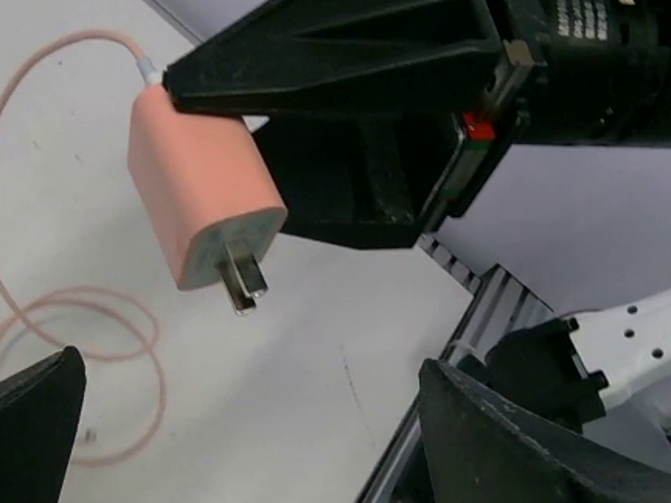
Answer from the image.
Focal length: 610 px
**What distance separates the pink plug at (207,208) from the camera?
(A) 1.3 centimeters
(B) 6.4 centimeters
(C) 2.9 centimeters
(D) 14.0 centimeters**
D

**Find the depth of the spot at pixel (614,201).
(A) 69.9 centimeters
(B) 49.4 centimeters**
A

**Guess how far the spot at pixel (249,50) is from the lens.
(A) 28.2 centimeters
(B) 15.6 centimeters**
B

**From where the camera sits, does the spot at pixel (149,163) lie nearer than the spot at pixel (157,471)?
(A) No
(B) Yes**
B

**Distance of the spot at pixel (215,123) from the lens?
(A) 15.1 centimeters
(B) 7.2 centimeters**
A

**The spot at pixel (620,331) is how far from the camera?
(A) 17.7 centimeters
(B) 45.3 centimeters
(C) 11.1 centimeters
(D) 28.4 centimeters**
B

**What distance is the spot at pixel (22,140) from the camera at?
(A) 25.9 centimeters
(B) 50.8 centimeters
(C) 99.8 centimeters**
B

**Between the pink plug at (207,208) and the spot at pixel (22,140), what's the distance?
(A) 83.6 centimeters
(B) 44.9 centimeters
(C) 24.1 centimeters
(D) 155.8 centimeters**
B

